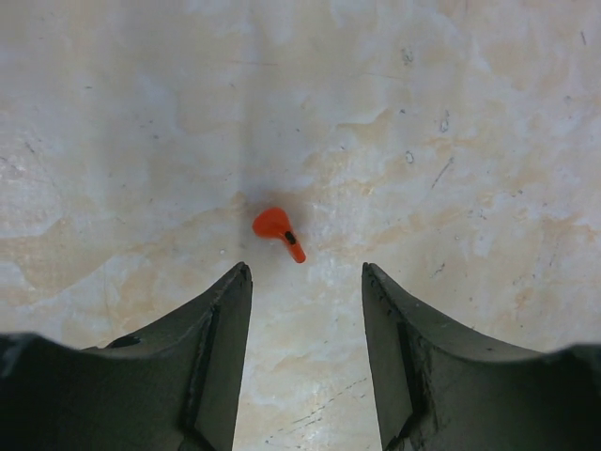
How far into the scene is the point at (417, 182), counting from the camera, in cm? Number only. 18.8
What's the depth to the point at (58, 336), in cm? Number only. 16.0
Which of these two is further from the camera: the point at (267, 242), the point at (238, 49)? point at (267, 242)
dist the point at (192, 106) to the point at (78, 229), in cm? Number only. 6.9
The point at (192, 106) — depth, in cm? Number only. 14.9
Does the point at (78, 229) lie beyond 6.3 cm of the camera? yes
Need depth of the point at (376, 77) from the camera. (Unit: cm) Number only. 16.7
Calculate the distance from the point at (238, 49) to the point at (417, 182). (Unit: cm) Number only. 10.6
